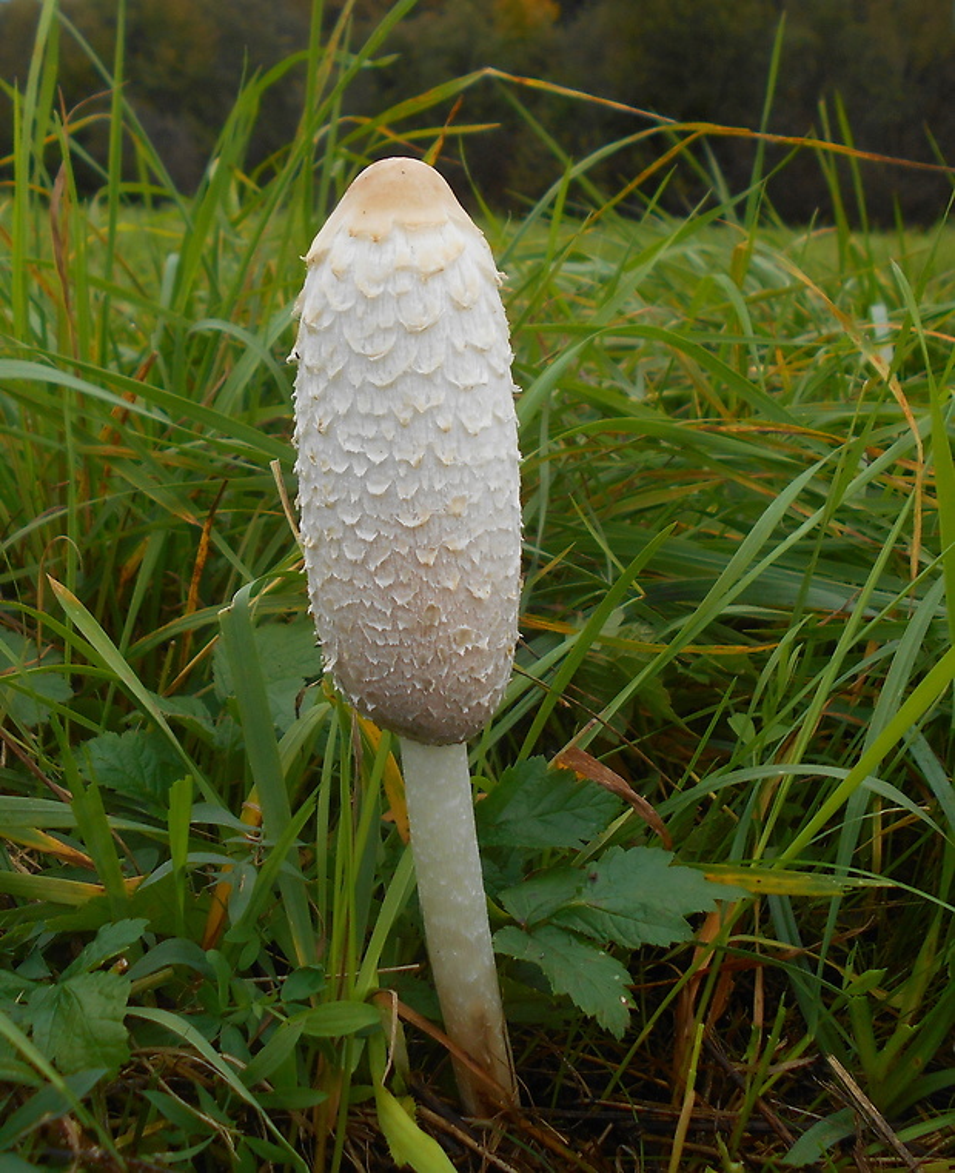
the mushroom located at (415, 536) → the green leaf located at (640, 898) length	10 centimeters
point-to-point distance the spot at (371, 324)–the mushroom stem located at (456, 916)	13 centimeters
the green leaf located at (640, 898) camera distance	31 centimeters
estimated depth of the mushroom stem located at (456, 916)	31 centimeters
